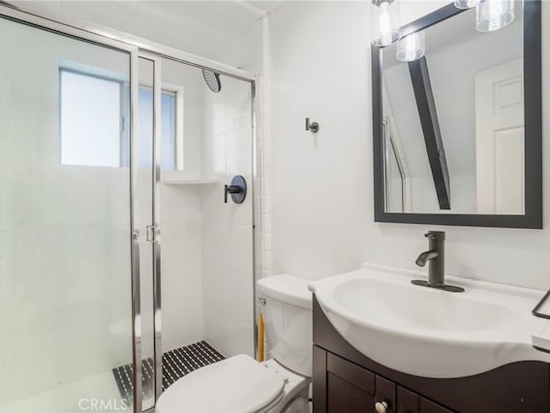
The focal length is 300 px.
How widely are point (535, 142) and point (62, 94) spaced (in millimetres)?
1785

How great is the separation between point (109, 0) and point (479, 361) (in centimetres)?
213

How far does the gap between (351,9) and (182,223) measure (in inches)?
69.4

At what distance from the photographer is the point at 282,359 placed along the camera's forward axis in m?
1.29

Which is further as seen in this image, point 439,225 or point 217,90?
point 217,90

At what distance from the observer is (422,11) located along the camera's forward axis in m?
1.07

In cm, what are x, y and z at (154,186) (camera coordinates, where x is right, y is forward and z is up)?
(-60, 151, 10)

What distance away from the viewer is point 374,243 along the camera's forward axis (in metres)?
1.21

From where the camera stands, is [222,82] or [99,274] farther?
[222,82]

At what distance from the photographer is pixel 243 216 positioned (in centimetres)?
192

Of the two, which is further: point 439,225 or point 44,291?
point 44,291

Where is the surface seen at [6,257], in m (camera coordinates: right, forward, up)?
(-1.13, 1.29, -0.21)

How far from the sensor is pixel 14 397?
133 centimetres

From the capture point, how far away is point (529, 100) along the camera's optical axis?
82 cm

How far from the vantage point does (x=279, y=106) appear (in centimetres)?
168

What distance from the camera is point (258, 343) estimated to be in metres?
1.84

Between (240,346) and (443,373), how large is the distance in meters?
1.59

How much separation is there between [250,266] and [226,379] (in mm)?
760

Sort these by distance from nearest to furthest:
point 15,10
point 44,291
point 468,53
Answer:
point 468,53 < point 15,10 < point 44,291

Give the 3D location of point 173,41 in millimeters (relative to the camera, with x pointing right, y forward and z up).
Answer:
(-684, 2050, 1116)

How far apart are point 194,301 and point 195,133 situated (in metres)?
1.33

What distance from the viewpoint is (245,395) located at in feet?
3.53

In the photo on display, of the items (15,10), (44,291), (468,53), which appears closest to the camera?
(468,53)
